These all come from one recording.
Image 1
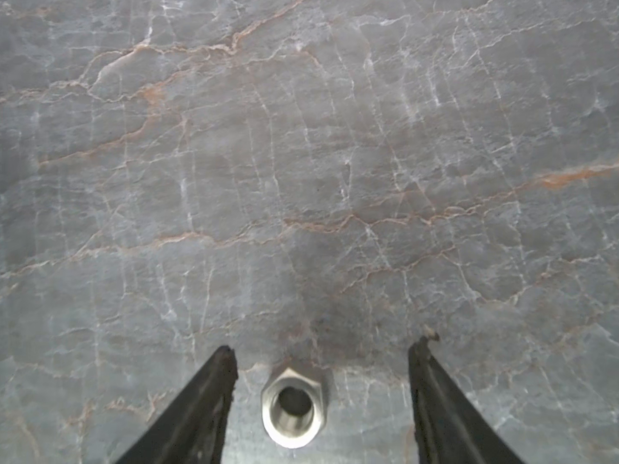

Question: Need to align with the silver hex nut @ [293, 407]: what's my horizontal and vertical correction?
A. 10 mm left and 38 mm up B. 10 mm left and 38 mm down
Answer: B. 10 mm left and 38 mm down

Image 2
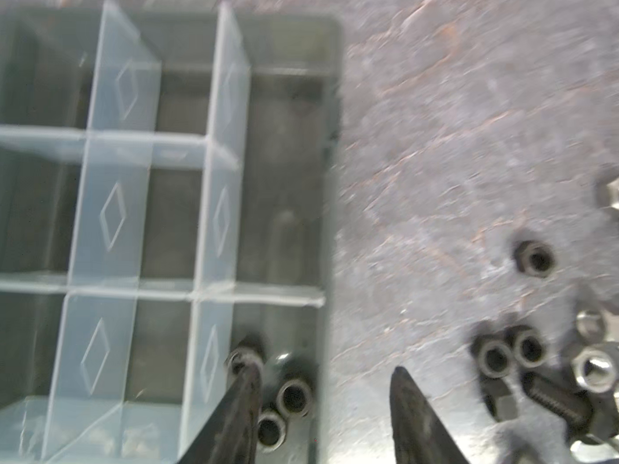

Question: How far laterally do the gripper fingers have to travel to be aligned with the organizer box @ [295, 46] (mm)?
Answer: 17 mm left.

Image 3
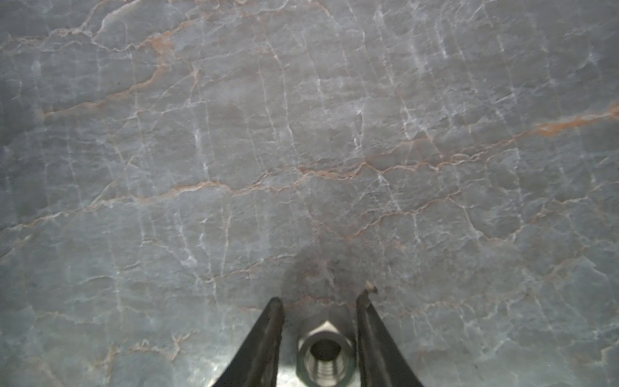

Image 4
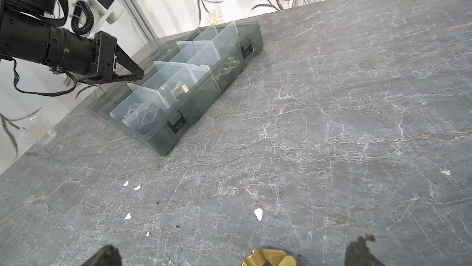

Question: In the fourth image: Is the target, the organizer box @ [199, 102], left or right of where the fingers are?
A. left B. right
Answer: A. left

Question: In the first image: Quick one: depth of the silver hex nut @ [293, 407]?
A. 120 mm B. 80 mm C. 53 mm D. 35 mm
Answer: A. 120 mm

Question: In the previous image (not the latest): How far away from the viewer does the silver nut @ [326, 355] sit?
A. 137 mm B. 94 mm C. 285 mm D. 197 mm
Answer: B. 94 mm

